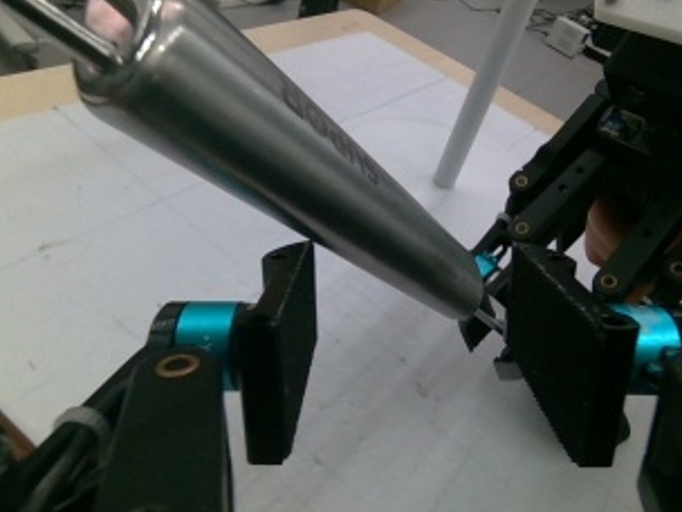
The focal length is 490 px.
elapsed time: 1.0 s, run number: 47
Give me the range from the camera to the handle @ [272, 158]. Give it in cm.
About 7.6 cm.
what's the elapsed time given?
the elapsed time is 1.0 s.
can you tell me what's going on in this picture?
a shiny, tapered silver object slants across the view above a white tabletop, with black gripper jaws in front and another black robotic gripper on the right.
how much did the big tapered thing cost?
i can't tell its price from a photo.
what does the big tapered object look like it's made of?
it looks like it's made of metal.
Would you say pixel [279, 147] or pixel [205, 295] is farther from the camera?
Pixel [205, 295].
